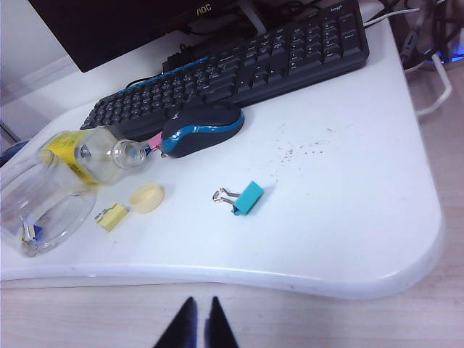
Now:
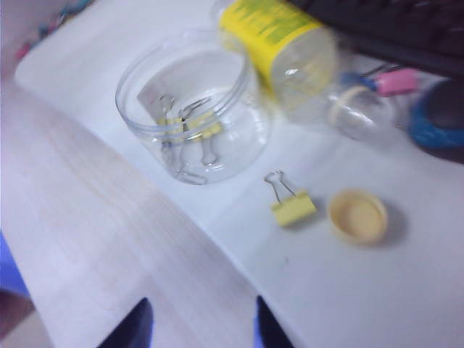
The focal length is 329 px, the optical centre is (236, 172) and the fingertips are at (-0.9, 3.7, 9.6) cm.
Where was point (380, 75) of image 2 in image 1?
[147, 141]
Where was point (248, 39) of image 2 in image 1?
[59, 151]
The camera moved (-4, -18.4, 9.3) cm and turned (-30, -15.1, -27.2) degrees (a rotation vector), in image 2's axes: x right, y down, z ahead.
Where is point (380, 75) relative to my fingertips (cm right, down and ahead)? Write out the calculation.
Match in image 1: (147, 141)
Lens distortion: small
Corrected for the turn = (147, 141) rotated by (30, 15.1, 27.2) degrees = (300, -78)
Shift in y = -78 - 75 = -153 px
Pixels from centre = -78 - 172 = -250 px
Depth = (focal length × move down - pixels from centre × move ahead) / shift = (329 × (-18.4) - (-250) × 9.3) / (-153) = (-6053.6 - (-2325)) / (-153) = -3728.6 / (-153) = 24.4 cm
Right of the camera = (x - centre x) × depth / focal length = (380 - 236) × 24.4 / 329 = 10.7 cm
Down from the camera = (y - centre y) × depth / focal length = (75 - 172) × 24.4 / 329 = -7.2 cm
Offset = (right, down, depth) - fingertips = (10.7, -7.2, 24.4) - (-0.9, 3.7, 9.6) = (11.6, -10.9, 14.8) cm
Is that point where the fingertips would close? no
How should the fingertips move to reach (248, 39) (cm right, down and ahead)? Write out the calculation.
Match in image 1: (59, 151)
Lens distortion: small
Corrected for the turn = (59, 151) rotated by (30, 15.1, 27.2) degrees = (205, -106)
Shift in y = -106 - 39 = -145 px
Pixels from centre = -106 - 172 = -278 px
Depth = (focal length × move down - pixels from centre × move ahead) / shift = (329 × (-18.4) - (-278) × 9.3) / (-145) = (-6053.6 - (-2585.4)) / (-145) = -3468.2 / (-145) = 23.9 cm
Right of the camera = (x - centre x) × depth / focal length = (248 - 236) × 23.9 / 329 = 0.9 cm
Down from the camera = (y - centre y) × depth / focal length = (39 - 172) × 23.9 / 329 = -9.7 cm
Offset = (right, down, depth) - fingertips = (0.9, -9.7, 23.9) - (-0.9, 3.7, 9.6) = (1.8, -13.4, 14.3) cm
Is that point where the fingertips would close? no
